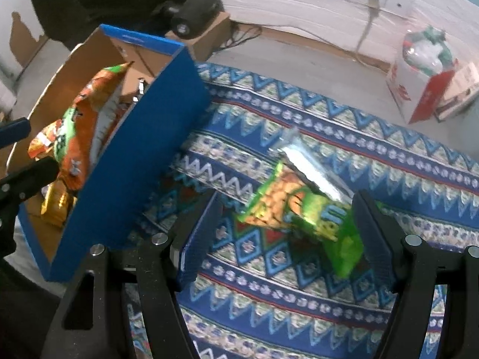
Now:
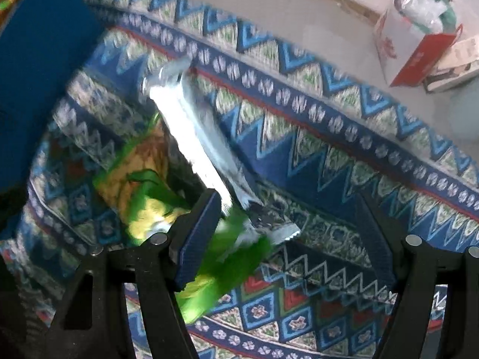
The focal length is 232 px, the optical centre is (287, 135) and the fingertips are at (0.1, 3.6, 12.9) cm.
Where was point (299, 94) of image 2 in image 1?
[370, 139]
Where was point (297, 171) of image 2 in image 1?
[376, 185]
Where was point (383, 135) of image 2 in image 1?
[419, 154]
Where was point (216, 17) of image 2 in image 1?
[308, 95]
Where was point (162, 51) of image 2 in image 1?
[276, 120]
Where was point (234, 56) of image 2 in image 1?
[328, 121]
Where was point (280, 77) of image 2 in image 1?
[359, 131]
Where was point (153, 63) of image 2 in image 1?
[270, 128]
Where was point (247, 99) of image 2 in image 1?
[340, 147]
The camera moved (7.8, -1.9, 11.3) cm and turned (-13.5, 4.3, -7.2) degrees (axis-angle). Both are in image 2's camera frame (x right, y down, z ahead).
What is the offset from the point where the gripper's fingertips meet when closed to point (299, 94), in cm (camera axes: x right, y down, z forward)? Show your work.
Match in image 1: (370, 139)
Lens distortion: too large to triangulate
Depth ≈ 17.3 cm
Right of the camera = (x - centre x) · depth / focal length = (299 - 287) · 17.3 / 232 = 0.9 cm
Down from the camera = (y - centre y) · depth / focal length = (94 - 135) · 17.3 / 232 = -3.1 cm
Offset = (right, down, depth) - fingertips = (0.9, -3.1, 17.3) - (0.1, 3.6, 12.9) = (0.8, -6.7, 4.4) cm
Between the fingers? no
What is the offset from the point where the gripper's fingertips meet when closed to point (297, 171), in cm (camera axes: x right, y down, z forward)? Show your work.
Match in image 1: (376, 185)
Lens distortion: too large to triangulate
Depth ≈ 17.6 cm
Right of the camera = (x - centre x) · depth / focal length = (297 - 287) · 17.6 / 232 = 0.8 cm
Down from the camera = (y - centre y) · depth / focal length = (171 - 135) · 17.6 / 232 = 2.7 cm
Offset = (right, down, depth) - fingertips = (0.8, 2.7, 17.6) - (0.1, 3.6, 12.9) = (0.7, -0.9, 4.7) cm
Between the fingers? no
